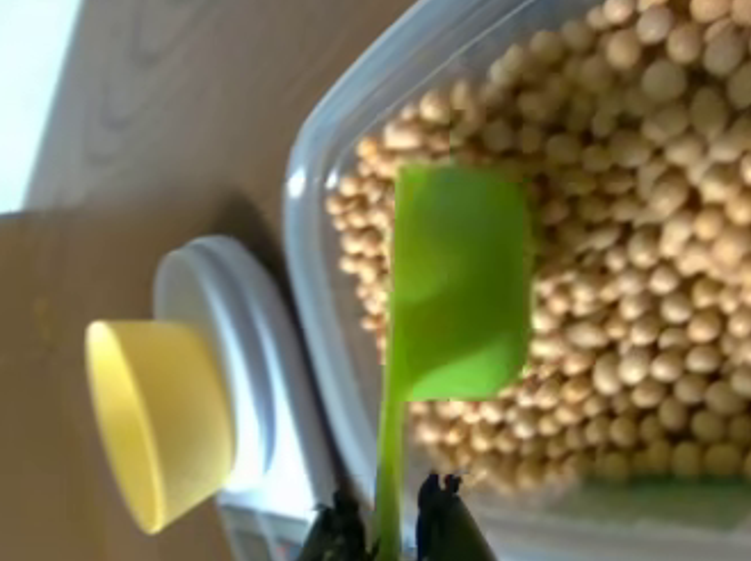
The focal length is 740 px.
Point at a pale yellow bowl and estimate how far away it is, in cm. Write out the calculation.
Position in the image: (160, 400)
Endpoints: (142, 323), (186, 511)
Size in pixels = √((186 − 142)² + (511 − 323)²) = 193 px
Actual size ≈ 10.0 cm
Distance from the camera = focal length × actual size ÷ size in pixels = 740 × 10.0 ÷ 193 = 38.3 cm
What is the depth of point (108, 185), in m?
0.657
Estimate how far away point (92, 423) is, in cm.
95.0
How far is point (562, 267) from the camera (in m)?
0.156
